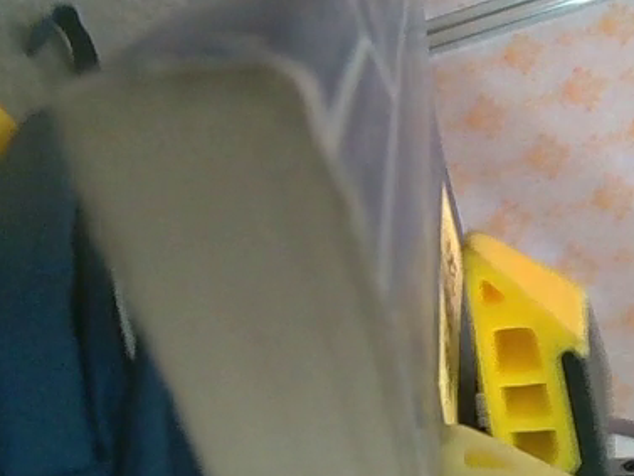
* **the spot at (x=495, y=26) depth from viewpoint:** 32.0in
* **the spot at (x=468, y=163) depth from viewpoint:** 31.6in
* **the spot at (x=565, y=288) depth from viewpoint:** 6.5in
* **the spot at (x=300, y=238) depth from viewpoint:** 1.7in
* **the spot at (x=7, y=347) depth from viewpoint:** 11.5in
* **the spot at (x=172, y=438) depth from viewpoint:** 12.8in
